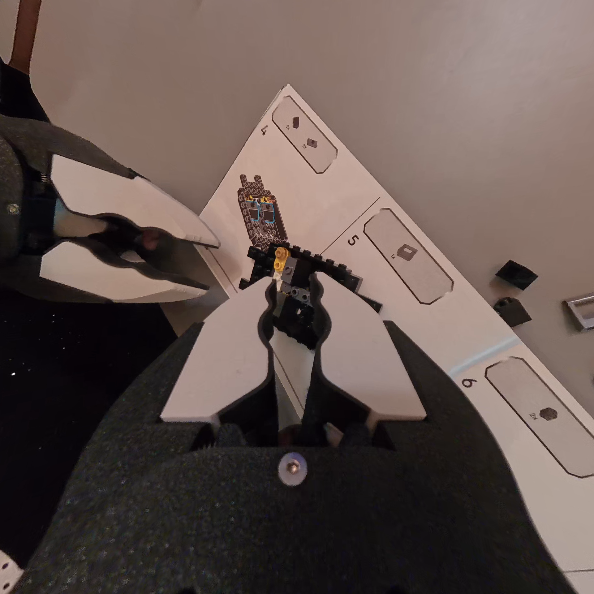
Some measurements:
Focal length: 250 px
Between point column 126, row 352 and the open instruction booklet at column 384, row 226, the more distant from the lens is point column 126, row 352.
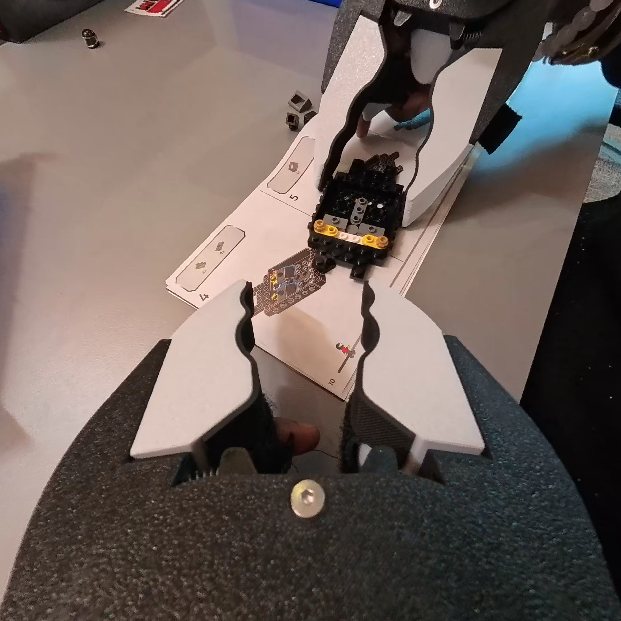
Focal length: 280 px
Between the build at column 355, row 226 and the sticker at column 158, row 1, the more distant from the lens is the sticker.
